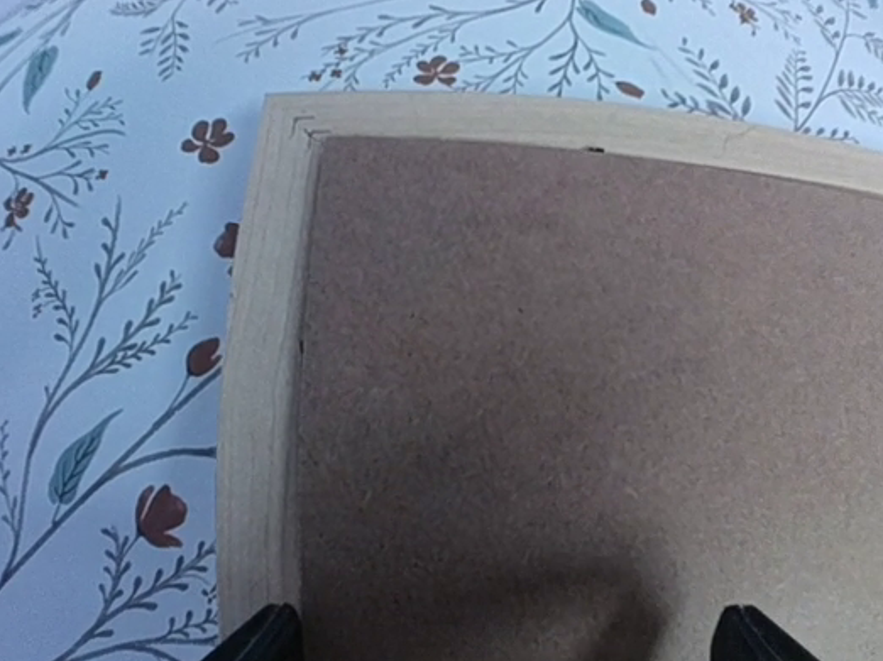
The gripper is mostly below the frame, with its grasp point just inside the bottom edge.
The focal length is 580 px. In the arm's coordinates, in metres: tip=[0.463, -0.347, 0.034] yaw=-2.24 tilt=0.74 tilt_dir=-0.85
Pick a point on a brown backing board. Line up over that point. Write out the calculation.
Brown backing board: at (621, 396)
Going straight down, the gripper lands at: (500, 629)
Offset right in the image ~ 0.026 m
Offset up in the image ~ 0.048 m
Image right, in the arm's axes = (cos(yaw), sin(yaw)) = (cos(-2.24), sin(-2.24)) = (-0.620, -0.784)
Image up, in the arm's axes = (-sin(yaw), cos(yaw)) = (0.784, -0.620)
Move = offset right * image right + offset up * image up = 0.026 * (-0.620, -0.784) + 0.048 * (0.784, -0.620) = (0.022, -0.050) m
Goal = tip + move = (0.463, -0.347) + (0.022, -0.050) = (0.485, -0.397) m
Distance to move = sqrt(0.022**2 + (-0.050)**2) = 0.055 m
Lined up before the move (within 0.02 m)? 0.055 >= 0.02, so no
